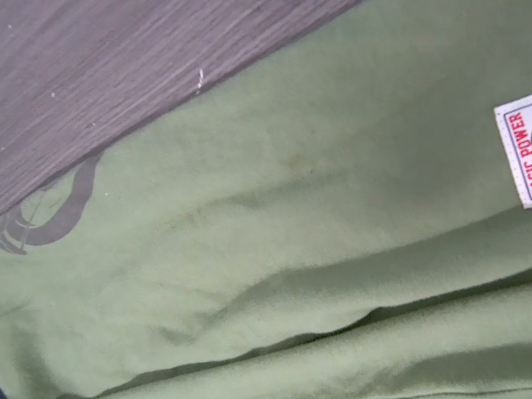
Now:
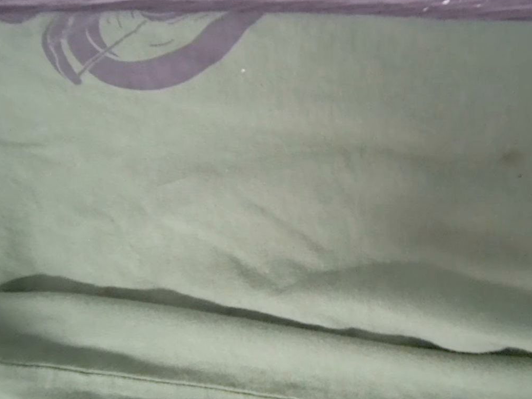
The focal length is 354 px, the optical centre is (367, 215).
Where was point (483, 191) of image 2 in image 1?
[285, 203]
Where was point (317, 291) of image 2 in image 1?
[216, 326]
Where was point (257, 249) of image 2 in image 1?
[167, 314]
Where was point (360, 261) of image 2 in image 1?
[233, 292]
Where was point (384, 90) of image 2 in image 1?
[192, 167]
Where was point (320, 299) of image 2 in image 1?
[221, 331]
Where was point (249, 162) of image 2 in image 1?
[136, 257]
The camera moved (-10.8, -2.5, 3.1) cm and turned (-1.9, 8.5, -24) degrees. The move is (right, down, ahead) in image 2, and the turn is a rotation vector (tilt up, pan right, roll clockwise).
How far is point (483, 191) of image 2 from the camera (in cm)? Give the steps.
Same point in image 1: (285, 203)
Lens distortion: small
Corrected for the turn = (285, 203) rotated by (1.9, -8.5, 24) degrees = (244, 146)
Parallax in x = 244 - 483 = -239 px
Pixels from centre = 244 - 367 = -123 px
Depth = (focal length × move right - pixels from centre × move ahead) / parallax = (354 × (-10.8) - (-123) × 3.1) / (-239) = (-3823.2 - (-381.3)) / (-239) = -3441.9 / (-239) = 14.4 cm
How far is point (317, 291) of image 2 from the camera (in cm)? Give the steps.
Same point in image 1: (216, 326)
Lens distortion: small, but non-square pixels can throw off triangulation
Estimated depth ≈ 15.7 cm
